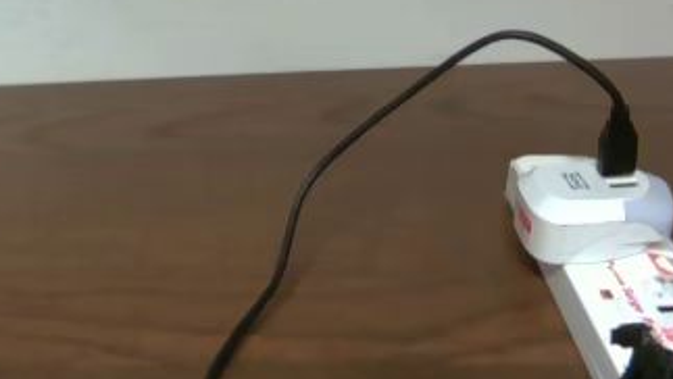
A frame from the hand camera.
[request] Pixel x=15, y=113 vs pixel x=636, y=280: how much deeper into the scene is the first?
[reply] 23.5 cm
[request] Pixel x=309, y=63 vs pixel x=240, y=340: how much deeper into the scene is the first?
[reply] 27.5 cm
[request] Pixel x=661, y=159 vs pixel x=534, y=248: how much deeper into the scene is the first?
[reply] 11.1 cm
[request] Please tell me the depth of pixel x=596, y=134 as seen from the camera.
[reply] 50.2 cm
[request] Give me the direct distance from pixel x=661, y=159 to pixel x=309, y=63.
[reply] 29.1 cm
